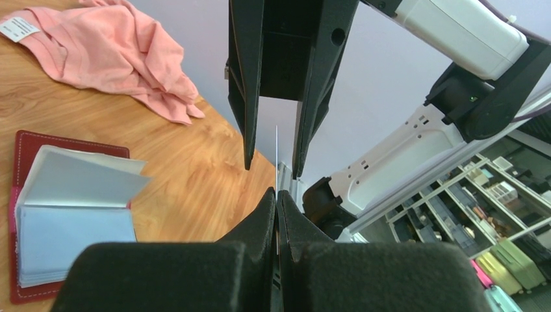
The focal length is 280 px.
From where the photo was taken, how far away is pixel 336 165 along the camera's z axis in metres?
0.79

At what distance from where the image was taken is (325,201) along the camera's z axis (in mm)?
455

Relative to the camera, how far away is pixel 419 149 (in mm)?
393

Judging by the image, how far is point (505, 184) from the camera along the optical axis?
3.81 m

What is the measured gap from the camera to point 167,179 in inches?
16.09

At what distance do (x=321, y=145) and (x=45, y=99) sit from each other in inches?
23.18

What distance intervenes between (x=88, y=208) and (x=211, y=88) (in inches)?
19.15

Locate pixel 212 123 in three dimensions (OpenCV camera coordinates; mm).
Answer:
(-152, -79, 631)

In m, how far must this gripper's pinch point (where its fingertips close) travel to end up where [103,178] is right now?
0.21

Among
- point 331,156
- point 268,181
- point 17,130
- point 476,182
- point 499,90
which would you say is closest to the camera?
point 17,130

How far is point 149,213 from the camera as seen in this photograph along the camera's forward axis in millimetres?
345

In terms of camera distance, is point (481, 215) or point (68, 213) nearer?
point (68, 213)

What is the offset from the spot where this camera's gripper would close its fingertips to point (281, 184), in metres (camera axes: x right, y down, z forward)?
(0.004, 0.045, 0.560)

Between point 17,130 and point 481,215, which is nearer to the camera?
point 17,130

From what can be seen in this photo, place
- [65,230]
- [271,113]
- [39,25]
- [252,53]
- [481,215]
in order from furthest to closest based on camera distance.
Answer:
[481,215] → [271,113] → [39,25] → [65,230] → [252,53]

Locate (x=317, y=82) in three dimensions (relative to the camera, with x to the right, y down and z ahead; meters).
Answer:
(0.021, -0.043, 0.157)

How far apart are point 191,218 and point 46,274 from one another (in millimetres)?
183

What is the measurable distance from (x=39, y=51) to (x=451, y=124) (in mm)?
547

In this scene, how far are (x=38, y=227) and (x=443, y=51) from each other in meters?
0.43

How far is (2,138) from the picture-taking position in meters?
0.27

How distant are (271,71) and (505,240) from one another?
14.713 feet

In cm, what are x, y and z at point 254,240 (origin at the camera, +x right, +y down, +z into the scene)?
(-0.7, 2.3, 7.9)

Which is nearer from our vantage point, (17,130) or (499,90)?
(17,130)

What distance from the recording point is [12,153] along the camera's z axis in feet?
0.88

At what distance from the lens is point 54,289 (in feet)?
0.72

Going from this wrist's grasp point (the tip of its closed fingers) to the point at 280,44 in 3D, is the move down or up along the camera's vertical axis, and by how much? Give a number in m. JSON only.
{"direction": "up", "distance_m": 0.092}

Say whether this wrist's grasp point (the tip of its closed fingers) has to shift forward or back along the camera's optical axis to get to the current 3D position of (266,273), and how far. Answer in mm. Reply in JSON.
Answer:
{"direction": "back", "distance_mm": 98}
